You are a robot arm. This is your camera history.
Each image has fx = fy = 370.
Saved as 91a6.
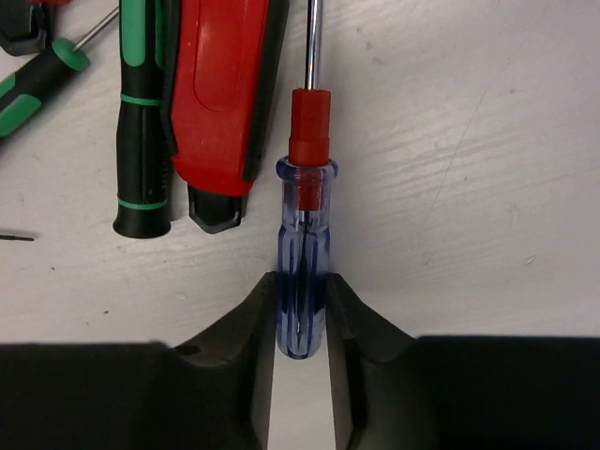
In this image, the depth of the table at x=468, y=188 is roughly 5.2 inches.
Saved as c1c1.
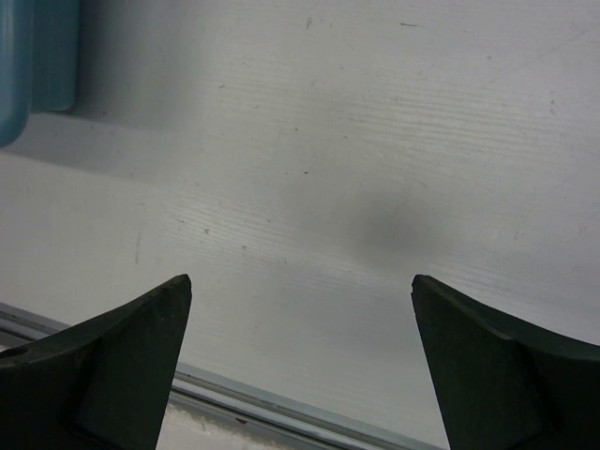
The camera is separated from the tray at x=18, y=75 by 7.4 inches.
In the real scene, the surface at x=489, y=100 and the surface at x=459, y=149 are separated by 1.3 inches, point to point.
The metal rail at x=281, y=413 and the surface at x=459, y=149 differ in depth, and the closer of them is the surface at x=459, y=149.
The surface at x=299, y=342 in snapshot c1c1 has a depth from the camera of 10.7 inches.
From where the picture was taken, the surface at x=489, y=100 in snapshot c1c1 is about 8.6 inches away.
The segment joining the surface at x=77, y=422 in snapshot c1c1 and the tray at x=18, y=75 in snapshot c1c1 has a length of 7.6 inches.
